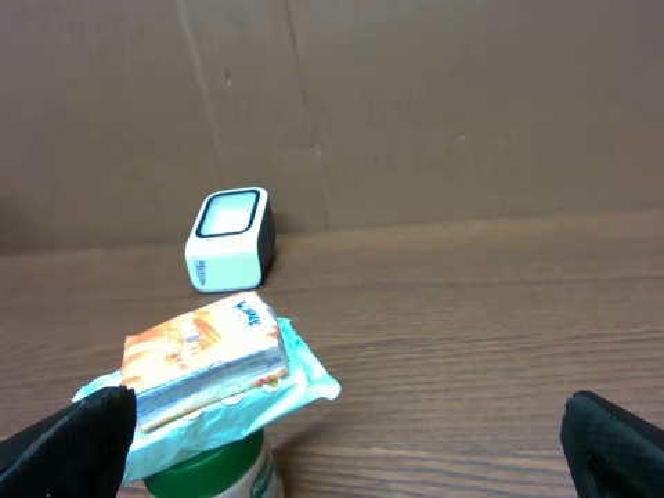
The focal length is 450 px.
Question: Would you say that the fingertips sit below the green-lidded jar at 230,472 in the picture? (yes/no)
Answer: No.

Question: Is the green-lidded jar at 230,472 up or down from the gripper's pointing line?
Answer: Down.

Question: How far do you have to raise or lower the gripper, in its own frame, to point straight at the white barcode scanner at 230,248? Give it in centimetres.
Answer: 14.1 cm down.

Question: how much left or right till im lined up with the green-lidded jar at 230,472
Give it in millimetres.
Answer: 60 mm to the left.

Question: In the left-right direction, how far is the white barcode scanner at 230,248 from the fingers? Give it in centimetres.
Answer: 13.9 cm to the left.

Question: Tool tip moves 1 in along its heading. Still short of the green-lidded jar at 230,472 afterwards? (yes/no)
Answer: Yes.

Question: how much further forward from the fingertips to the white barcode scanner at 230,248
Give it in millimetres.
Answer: Approx. 389 mm.

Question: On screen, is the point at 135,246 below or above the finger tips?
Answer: Above.

